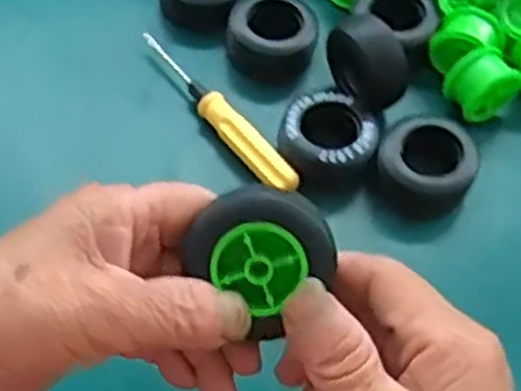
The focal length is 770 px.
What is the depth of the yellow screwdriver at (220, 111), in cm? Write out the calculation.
Edges: (143, 33), (293, 191)
Physical size across the line of sight ≈ 11.5 cm
Size in pixels = √((293 − 143)² + (191 − 33)²) = 218 px
Depth = focal length × physical size ÷ size in pixels = 770 × 11.5 ÷ 218 = 40.6 cm
